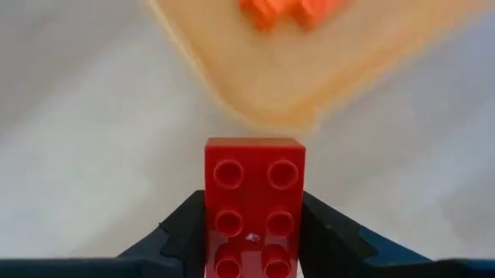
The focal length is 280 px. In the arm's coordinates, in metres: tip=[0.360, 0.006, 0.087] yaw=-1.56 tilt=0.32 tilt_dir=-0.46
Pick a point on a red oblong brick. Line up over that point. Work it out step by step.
Red oblong brick: pixel (255, 186)
Spot straight below the gripper: (247, 206)
Gap right in the picture: about -0.004 m
Gap up in the picture: about 0.012 m
Picture right, in the arm's axes = (cos(yaw), sin(yaw)) = (cos(-1.56), sin(-1.56)) = (0.011, -1.000)
Picture up, in the arm's axes = (-sin(yaw), cos(yaw)) = (1.000, 0.011)
Move = gap right * picture right + gap up * picture up = -0.004 * (0.011, -1.000) + 0.012 * (1.000, 0.011) = (0.012, 0.004) m
Goal = tip + move = (0.360, 0.006) + (0.012, 0.004) = (0.372, 0.010) m
Distance to move = sqrt(0.012^2 + 0.004^2) = 0.013 m
Lined up already (within 0.02 m)? 0.013 < 0.02, so yes
